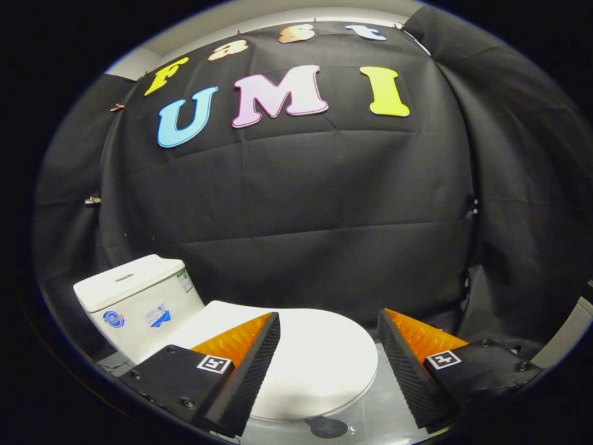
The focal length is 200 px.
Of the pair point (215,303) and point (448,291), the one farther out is point (448,291).
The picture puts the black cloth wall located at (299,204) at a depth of 72.2 centimetres.
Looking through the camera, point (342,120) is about 63.8 centimetres away.
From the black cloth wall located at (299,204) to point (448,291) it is 90.2 centimetres.
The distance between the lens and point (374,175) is 67.0 centimetres.
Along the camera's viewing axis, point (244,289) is 81.8 centimetres out.
